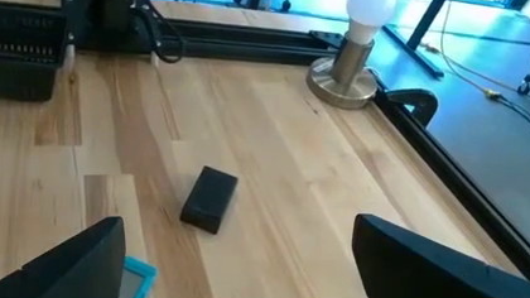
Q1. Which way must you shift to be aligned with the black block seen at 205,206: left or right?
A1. left

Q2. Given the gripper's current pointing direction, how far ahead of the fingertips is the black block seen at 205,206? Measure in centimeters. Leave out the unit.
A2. 22.0

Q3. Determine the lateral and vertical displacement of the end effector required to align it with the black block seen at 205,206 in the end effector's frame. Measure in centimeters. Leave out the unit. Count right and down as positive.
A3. [-1.5, 10.6]

